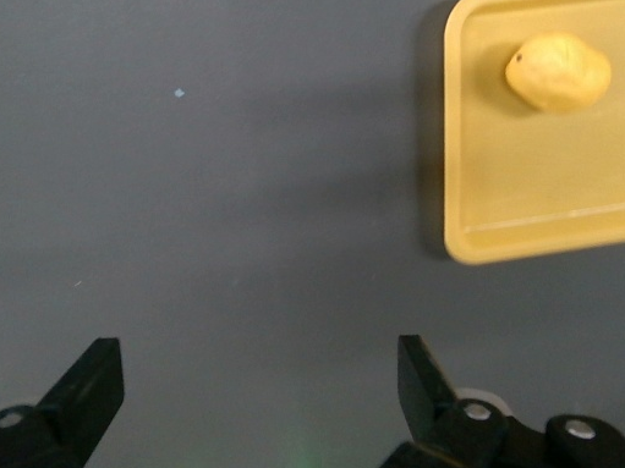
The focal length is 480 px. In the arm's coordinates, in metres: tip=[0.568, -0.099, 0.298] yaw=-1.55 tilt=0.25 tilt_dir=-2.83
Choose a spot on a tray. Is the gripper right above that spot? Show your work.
Tray: pixel (538, 182)
Spot straight below the gripper: (255, 150)
Gap right in the image ≈ 0.289 m
Gap up in the image ≈ -0.046 m
Image right, in the arm's axes = (cos(yaw), sin(yaw)) = (cos(-1.55), sin(-1.55)) = (0.021, -1.000)
Image up, in the arm's axes = (-sin(yaw), cos(yaw)) = (1.000, 0.021)
Move = gap right × image right + gap up × image up = 0.289 × (0.021, -1.000) + (-0.046) × (1.000, 0.021) = (-0.040, -0.290) m
New position = tip + move = (0.568, -0.099) + (-0.040, -0.290) = (0.528, -0.389) m
Length of the move = √((-0.040)² + (-0.290)²) = 0.293 m
Lined up (within 0.02 m)? 0.293 ≥ 0.02, so no
